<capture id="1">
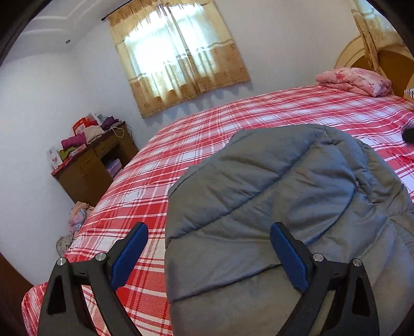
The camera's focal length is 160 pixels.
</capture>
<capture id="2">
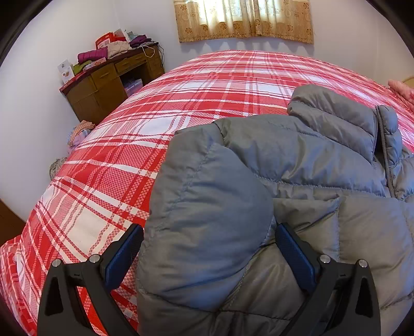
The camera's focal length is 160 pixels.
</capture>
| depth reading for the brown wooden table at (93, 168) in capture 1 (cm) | 137 |
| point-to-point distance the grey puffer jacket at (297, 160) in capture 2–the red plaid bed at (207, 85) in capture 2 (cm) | 28 |
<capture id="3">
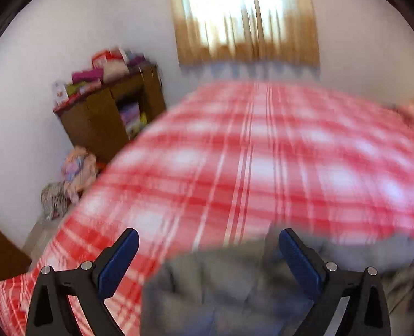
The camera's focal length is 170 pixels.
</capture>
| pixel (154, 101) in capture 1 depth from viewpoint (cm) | 188 |
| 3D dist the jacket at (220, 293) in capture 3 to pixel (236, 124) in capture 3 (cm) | 44 |
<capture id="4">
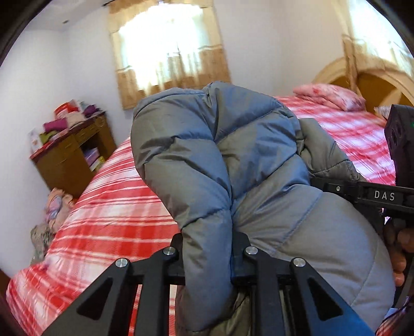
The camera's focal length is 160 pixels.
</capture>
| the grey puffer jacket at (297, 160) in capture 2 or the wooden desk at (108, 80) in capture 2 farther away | wooden desk |
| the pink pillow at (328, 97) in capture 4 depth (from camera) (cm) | 83 |
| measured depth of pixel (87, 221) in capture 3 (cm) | 27 |
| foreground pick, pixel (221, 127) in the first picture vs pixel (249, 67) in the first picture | pixel (221, 127) in the first picture |
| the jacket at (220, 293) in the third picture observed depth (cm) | 13 |
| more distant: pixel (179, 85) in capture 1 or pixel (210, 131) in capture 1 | pixel (179, 85) in capture 1 |
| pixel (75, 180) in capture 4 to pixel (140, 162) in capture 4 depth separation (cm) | 111 |
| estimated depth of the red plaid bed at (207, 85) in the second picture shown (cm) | 30 |
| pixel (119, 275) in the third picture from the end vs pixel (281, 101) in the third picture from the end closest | pixel (119, 275) in the third picture from the end |
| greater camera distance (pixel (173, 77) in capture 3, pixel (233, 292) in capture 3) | pixel (173, 77) in capture 3 |
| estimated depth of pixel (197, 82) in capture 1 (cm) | 172 |
